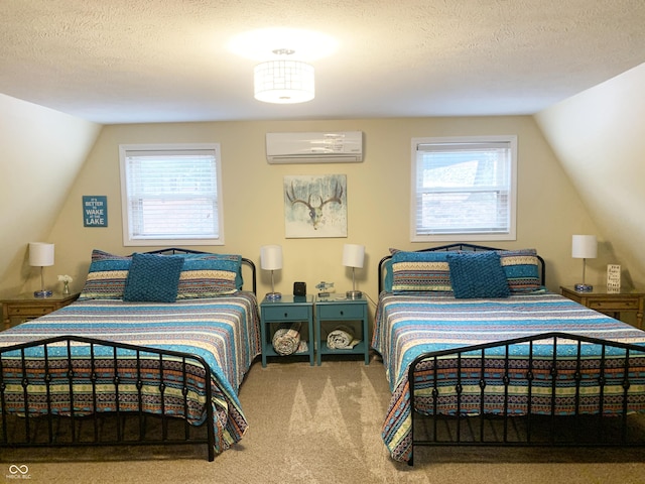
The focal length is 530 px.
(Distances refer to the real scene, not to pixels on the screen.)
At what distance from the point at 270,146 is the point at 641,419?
3476 mm

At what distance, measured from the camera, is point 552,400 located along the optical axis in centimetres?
273

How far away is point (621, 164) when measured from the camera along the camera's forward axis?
378 centimetres

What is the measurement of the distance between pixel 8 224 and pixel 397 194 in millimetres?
3303

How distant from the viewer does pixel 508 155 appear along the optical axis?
491 cm

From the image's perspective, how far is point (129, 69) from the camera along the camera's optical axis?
2.95m

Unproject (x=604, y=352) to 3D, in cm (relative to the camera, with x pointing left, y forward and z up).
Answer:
(-144, 271, -56)

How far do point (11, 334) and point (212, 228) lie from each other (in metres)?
2.06

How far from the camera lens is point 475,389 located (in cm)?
276

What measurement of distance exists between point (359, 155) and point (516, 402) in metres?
2.71

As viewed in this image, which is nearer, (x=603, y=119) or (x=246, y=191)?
(x=603, y=119)

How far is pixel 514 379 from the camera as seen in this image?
2770 mm

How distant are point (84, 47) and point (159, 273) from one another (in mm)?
2190

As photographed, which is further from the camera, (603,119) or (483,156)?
(483,156)

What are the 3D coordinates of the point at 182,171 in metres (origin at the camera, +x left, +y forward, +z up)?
(1.32, 5.01, 0.66)

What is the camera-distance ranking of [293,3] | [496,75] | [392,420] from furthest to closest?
[496,75] > [392,420] > [293,3]

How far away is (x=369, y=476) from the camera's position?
2.70 meters

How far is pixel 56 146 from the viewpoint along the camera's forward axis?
4.34m

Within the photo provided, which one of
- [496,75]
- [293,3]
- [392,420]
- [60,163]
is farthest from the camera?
[60,163]

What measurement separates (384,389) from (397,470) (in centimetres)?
117

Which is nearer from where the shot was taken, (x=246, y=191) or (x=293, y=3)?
(x=293, y=3)

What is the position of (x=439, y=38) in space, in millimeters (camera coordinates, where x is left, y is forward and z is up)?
(-553, 2500, 956)

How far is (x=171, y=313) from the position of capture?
12.7 feet
